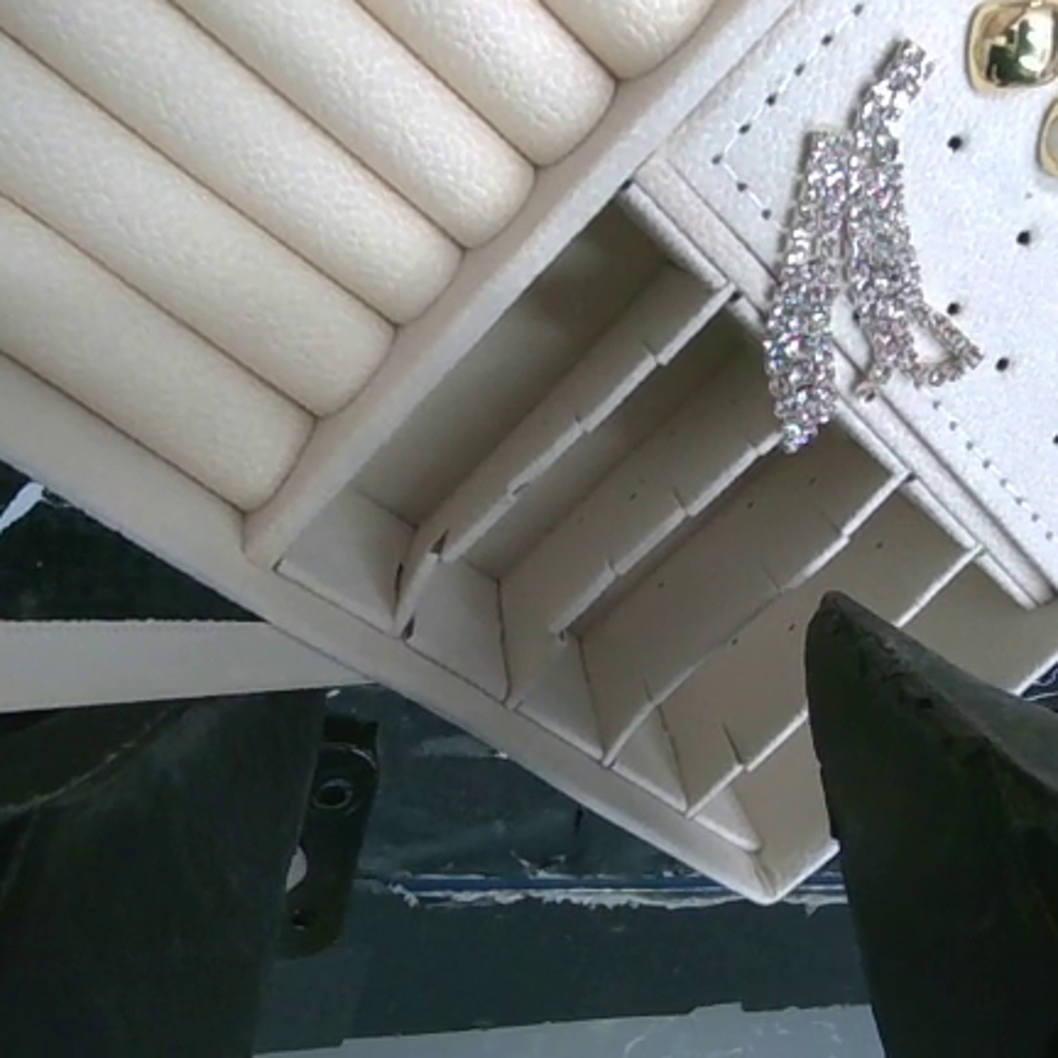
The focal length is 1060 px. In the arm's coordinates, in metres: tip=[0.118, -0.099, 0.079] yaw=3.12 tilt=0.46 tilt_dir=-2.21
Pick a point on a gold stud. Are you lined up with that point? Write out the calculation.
Gold stud: pixel (1020, 28)
Going straight down, the gripper lands at: (557, 597)
Offset right in the image ~ 0.050 m
Offset up in the image ~ 0.075 m
Image right, in the arm's axes = (cos(yaw), sin(yaw)) = (cos(3.12), sin(3.12)) = (-1.000, 0.022)
Image up, in the arm's axes = (-sin(yaw), cos(yaw)) = (-0.022, -1.000)
Move = offset right * image right + offset up * image up = 0.050 * (-1.000, 0.022) + 0.075 * (-0.022, -1.000) = (-0.052, -0.074) m
Target = tip + move = (0.118, -0.099) + (-0.052, -0.074) = (0.066, -0.173) m
Distance to move = sqrt((-0.052)**2 + (-0.074)**2) = 0.090 m
Lined up (within 0.02 m)? 0.090 >= 0.02, so no
